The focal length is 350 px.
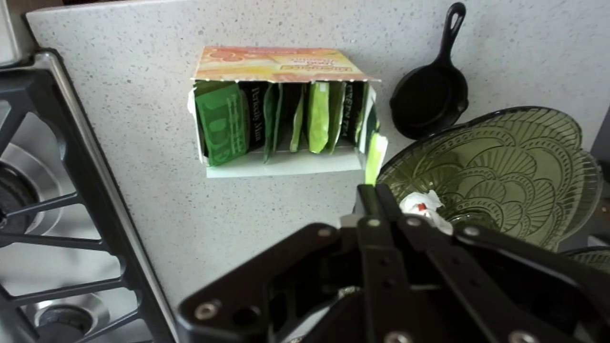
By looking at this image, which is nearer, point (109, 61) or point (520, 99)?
point (109, 61)

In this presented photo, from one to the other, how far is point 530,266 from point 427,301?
0.120ft

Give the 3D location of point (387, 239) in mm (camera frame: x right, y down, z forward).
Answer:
(27, 22, 118)

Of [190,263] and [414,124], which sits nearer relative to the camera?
[414,124]

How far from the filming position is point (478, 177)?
0.360 metres

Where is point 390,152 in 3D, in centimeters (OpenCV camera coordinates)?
(10.7, -2.7, 45.5)

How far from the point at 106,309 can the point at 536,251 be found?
576 mm

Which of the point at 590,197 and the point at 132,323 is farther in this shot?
the point at 132,323

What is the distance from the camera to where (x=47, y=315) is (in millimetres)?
495

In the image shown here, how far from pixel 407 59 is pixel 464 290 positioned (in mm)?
354

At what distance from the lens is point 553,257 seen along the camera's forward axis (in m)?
0.106

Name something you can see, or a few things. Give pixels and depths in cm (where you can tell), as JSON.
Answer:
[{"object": "open-topped orange cardboard box", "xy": [281, 64], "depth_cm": 29.9}, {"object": "pale speckled counter", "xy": [238, 205], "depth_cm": 45.6}, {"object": "green patterned glass stand", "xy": [500, 172]}]

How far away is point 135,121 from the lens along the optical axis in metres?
0.373

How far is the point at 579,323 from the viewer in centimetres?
9.3

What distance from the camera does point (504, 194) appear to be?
37.8cm

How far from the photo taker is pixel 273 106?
0.920ft

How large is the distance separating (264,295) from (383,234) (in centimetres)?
4.9

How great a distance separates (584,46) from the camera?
430 mm
